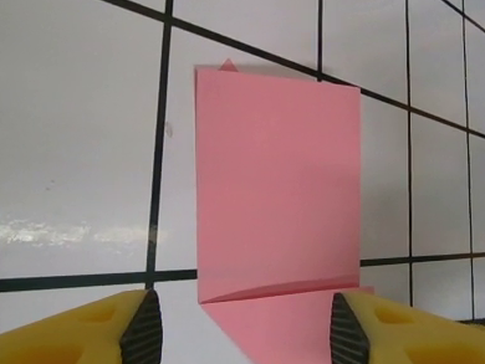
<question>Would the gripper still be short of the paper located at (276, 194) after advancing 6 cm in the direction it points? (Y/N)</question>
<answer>Y</answer>
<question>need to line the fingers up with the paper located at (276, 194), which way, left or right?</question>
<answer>right</answer>
